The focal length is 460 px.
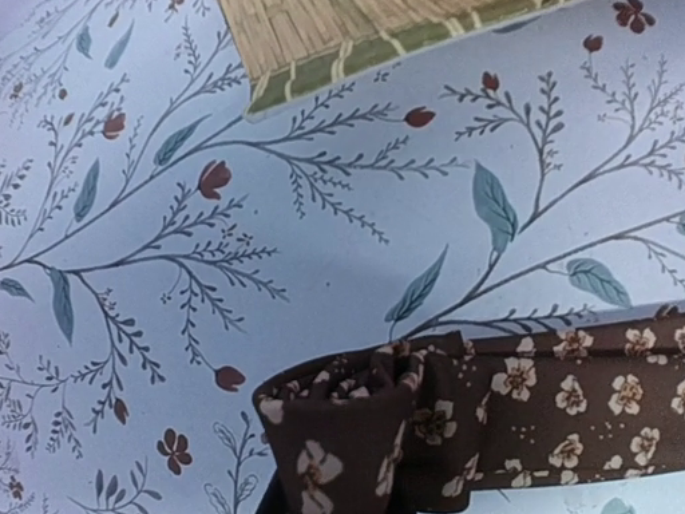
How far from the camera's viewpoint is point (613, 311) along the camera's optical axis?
0.118 meters

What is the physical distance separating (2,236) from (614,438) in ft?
0.986

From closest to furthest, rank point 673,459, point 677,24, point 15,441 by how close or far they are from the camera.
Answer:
point 673,459 → point 677,24 → point 15,441

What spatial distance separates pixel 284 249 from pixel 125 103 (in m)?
0.119

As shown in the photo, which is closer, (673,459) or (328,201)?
(673,459)

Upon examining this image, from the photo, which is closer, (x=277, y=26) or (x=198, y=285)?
(x=277, y=26)

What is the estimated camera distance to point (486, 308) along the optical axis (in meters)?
0.131

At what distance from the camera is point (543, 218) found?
0.129m

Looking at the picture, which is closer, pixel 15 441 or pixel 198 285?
pixel 198 285

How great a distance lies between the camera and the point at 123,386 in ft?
0.550

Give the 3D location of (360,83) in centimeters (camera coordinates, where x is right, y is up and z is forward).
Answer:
(0.7, 6.3, 15.7)

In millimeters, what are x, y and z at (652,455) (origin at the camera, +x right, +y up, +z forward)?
(85, -55, 98)

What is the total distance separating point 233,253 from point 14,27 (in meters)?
0.311

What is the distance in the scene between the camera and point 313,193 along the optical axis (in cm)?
15.5

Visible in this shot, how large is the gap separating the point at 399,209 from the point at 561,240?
52 mm

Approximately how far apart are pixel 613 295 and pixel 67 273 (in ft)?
0.727

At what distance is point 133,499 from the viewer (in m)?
0.158

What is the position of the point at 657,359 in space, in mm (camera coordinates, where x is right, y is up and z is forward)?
(86, -29, 102)

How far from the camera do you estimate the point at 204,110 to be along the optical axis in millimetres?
178

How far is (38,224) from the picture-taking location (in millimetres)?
204

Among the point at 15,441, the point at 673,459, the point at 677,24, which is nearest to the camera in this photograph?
the point at 673,459

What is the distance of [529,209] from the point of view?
0.430ft

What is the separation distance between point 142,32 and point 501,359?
0.737 feet
